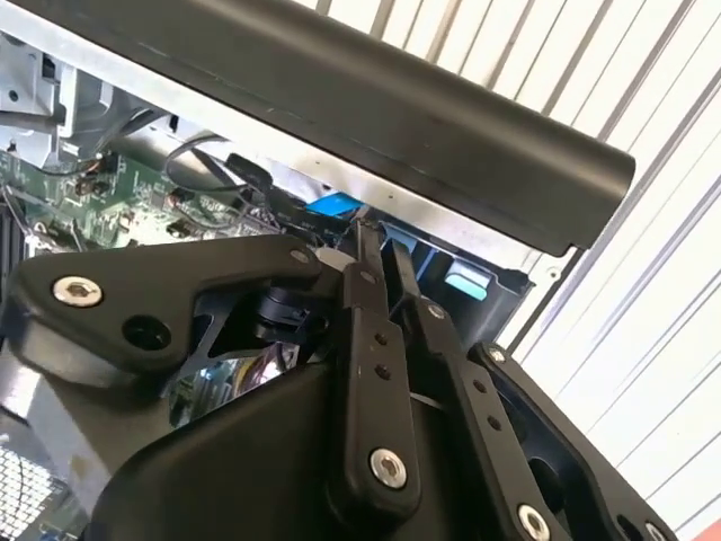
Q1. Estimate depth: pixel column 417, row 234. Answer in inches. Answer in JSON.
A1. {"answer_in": 6.7}

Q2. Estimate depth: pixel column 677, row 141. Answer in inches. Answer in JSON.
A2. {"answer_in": 10.6}

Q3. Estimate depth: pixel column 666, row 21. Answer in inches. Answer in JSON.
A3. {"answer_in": 9.9}

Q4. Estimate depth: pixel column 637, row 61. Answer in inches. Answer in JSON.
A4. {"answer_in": 10.3}

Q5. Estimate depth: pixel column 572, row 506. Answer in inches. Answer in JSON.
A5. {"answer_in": 3.4}

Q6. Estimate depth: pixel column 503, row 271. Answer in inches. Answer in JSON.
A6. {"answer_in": 6.6}

